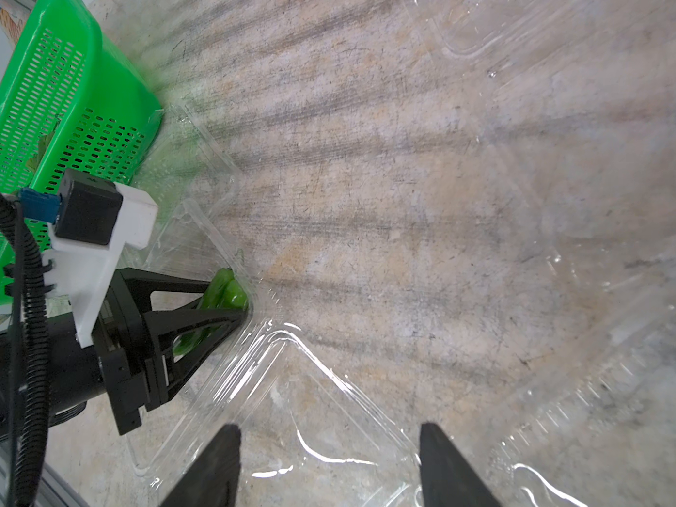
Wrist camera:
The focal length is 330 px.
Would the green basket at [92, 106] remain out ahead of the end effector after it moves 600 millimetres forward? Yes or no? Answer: No
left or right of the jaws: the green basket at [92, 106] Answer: left
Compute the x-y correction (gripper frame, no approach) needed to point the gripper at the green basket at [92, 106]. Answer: Left: 239 millimetres and up: 73 millimetres
